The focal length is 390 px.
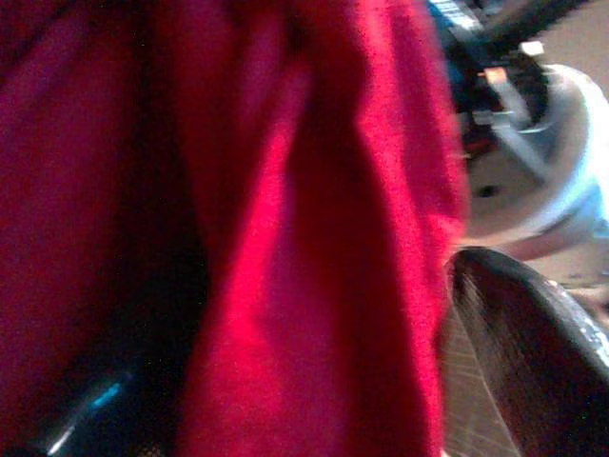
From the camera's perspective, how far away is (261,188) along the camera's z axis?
0.06 metres

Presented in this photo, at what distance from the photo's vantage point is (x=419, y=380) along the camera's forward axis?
6.3cm

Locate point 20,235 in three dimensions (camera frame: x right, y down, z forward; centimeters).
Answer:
(-5.2, 0.2, 6.9)

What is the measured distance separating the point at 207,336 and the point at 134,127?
0.04 m

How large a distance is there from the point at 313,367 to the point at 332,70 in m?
0.05

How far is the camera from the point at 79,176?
72 millimetres

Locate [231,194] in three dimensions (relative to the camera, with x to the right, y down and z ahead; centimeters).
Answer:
(-1.2, -0.5, 6.2)

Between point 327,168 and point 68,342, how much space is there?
0.06 metres

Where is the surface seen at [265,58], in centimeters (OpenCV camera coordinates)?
(-0.7, -2.8, 6.4)

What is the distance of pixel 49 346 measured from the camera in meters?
0.07

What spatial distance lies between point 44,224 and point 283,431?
55mm

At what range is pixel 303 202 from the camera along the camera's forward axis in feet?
0.22

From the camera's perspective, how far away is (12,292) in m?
0.07

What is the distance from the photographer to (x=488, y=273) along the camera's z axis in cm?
8.1

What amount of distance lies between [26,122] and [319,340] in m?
0.07

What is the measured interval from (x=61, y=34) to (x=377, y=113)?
0.06 meters

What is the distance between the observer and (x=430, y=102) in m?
0.08

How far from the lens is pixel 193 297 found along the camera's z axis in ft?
0.23
